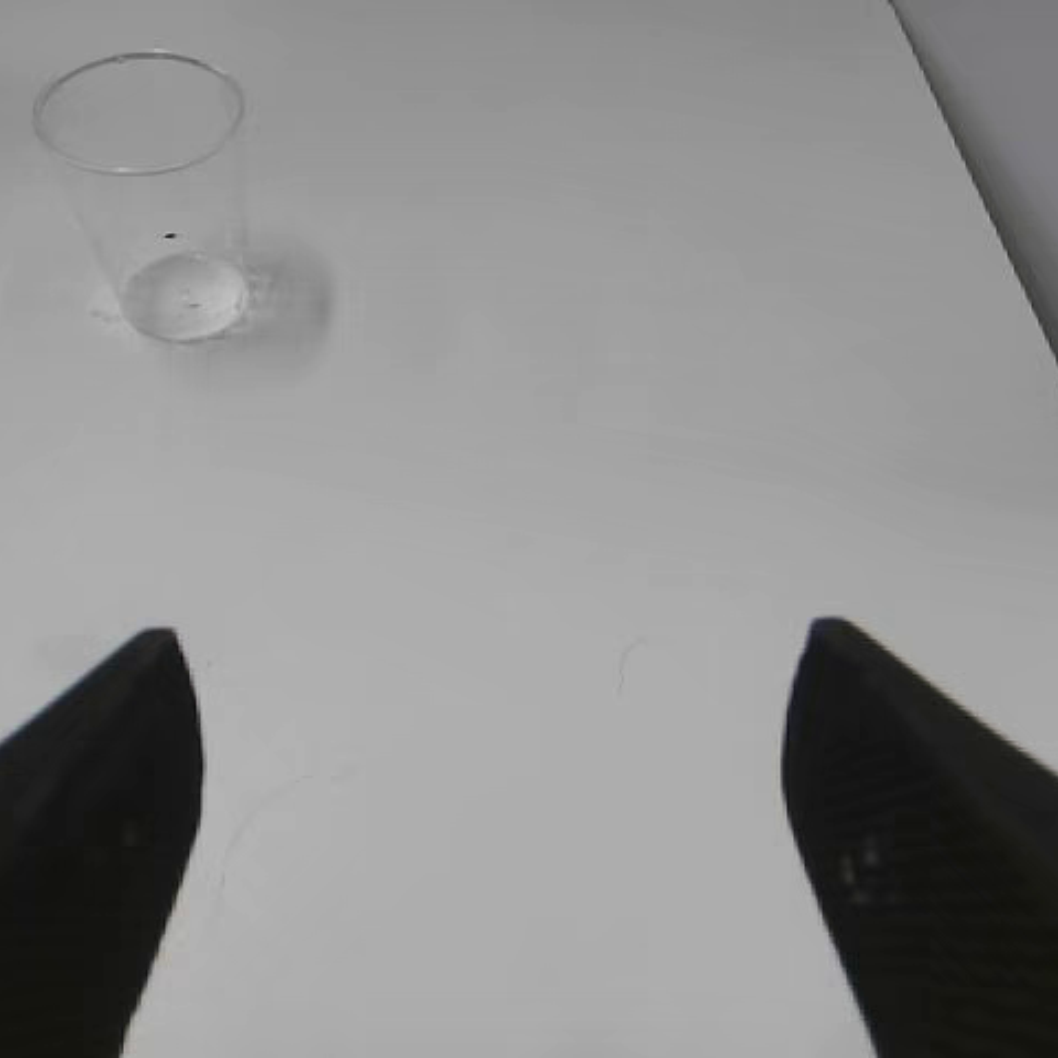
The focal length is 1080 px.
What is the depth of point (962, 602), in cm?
39.4
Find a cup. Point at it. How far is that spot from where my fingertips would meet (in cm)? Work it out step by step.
Where the fingertips would meet: pixel (501, 715), depth ≈ 12.1 cm
Cup: pixel (137, 126), depth ≈ 43.1 cm
Forward = object depth - fingertip depth = 43.1 - 12.1 = 31.0 cm
Right of the fingertips ≈ -14.7 cm
Down from the fingertips ≈ -16.9 cm
Straight-line distance = √(forward² + right² + down²) = √(31.0² + (-14.7)² + (-16.9)²) = 38.2 cm
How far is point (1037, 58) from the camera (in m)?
0.508
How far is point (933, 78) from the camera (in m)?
0.602
